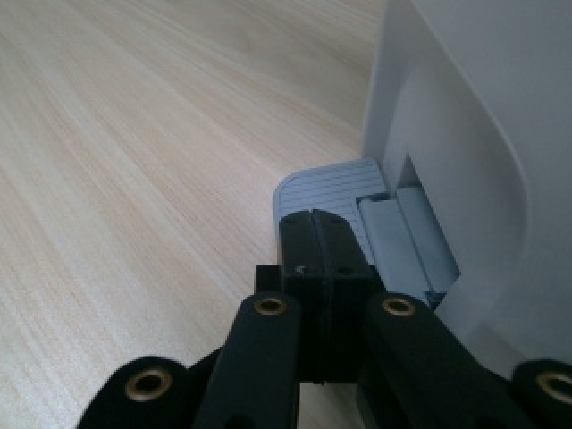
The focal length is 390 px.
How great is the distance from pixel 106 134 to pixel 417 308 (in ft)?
0.489

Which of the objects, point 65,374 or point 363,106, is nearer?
point 65,374

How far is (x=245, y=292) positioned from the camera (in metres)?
0.122

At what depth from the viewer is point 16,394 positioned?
0.334 feet

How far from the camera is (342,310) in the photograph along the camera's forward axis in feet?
0.242

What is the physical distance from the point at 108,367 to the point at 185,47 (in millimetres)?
170

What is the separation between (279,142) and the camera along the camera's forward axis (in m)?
0.164

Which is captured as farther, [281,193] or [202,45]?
[202,45]

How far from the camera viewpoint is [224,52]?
0.207m

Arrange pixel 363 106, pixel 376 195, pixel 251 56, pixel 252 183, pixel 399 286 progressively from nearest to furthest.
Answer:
pixel 399 286
pixel 376 195
pixel 252 183
pixel 363 106
pixel 251 56

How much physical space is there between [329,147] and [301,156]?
0.013 meters

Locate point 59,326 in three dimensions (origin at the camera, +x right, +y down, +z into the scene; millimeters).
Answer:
(-68, 34, 114)

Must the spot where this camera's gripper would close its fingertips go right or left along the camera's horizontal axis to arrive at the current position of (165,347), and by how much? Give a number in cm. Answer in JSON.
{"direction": "left", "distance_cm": 3.9}

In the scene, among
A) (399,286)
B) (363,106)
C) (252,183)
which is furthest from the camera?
(363,106)

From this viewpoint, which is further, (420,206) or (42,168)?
(42,168)

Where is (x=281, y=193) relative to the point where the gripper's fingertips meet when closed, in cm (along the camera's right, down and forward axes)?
(-0.6, -1.3, 0.7)

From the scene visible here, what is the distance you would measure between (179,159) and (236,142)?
25 millimetres

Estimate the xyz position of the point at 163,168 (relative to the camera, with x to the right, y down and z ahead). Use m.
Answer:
(-0.049, -0.018, 0.154)

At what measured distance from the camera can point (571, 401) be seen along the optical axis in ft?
0.166

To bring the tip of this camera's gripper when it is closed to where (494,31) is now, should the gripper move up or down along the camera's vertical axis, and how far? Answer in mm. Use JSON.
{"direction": "up", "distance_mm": 33}

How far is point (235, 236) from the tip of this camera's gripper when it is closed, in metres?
0.031

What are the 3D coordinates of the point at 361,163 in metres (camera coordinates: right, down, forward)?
(0.024, -0.016, 0.125)

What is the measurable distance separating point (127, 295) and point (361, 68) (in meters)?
0.156

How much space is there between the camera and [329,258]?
3.11 inches

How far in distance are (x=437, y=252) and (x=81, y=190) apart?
0.127 m

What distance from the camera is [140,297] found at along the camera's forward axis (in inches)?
4.72

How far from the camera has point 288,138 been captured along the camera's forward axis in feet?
0.545
